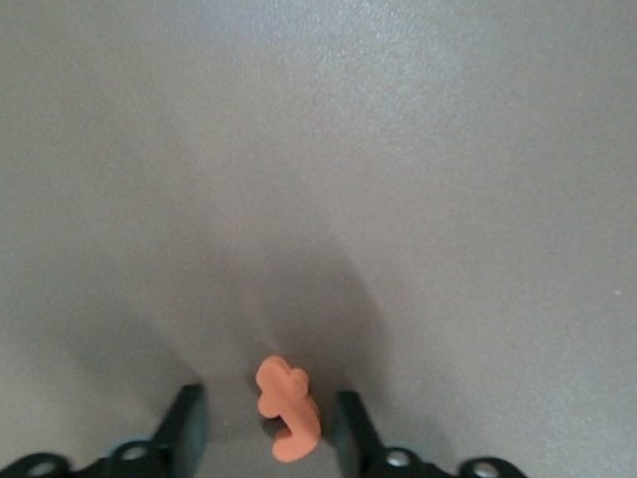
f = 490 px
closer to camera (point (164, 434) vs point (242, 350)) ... Point (164, 434).
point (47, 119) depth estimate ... 14.8cm.
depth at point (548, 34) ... 14.4cm.
